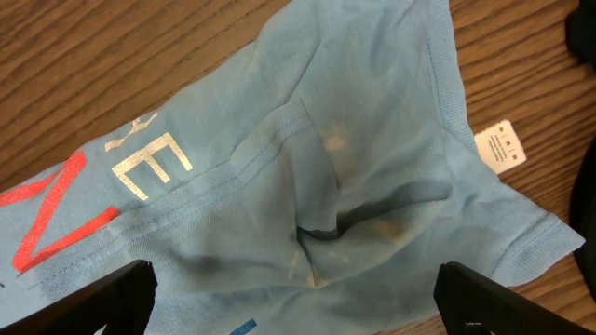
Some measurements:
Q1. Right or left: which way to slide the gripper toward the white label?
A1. Right.

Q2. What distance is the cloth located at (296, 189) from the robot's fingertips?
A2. About 2.6 inches.

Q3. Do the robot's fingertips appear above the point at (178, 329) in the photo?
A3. Yes.

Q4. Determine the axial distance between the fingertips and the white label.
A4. About 3.5 inches.

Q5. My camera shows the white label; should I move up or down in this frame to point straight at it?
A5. Up.

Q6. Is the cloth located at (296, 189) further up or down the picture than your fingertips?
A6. Up.

